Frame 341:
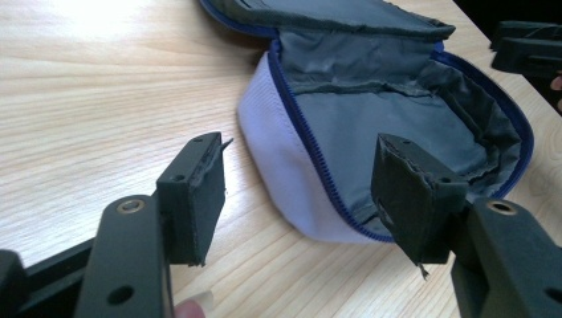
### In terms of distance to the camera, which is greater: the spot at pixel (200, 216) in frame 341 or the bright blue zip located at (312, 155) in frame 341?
The bright blue zip located at (312, 155) in frame 341.

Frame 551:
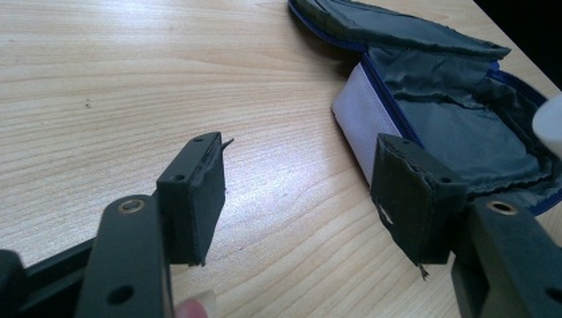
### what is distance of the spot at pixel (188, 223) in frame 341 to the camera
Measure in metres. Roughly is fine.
0.08 m.

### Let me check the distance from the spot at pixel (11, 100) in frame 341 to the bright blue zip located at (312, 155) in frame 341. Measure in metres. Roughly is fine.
0.14 m.

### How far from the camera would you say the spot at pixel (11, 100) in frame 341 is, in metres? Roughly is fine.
0.13 m.

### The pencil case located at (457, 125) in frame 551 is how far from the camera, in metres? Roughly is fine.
0.26 m.

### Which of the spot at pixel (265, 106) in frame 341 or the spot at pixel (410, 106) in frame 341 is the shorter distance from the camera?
The spot at pixel (265, 106) in frame 341.

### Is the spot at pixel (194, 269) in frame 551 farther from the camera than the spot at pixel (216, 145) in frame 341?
Yes.

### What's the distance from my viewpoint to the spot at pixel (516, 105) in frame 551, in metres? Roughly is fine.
0.29 m.

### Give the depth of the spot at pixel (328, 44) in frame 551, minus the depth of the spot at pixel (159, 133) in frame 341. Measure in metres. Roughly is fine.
0.11 m.

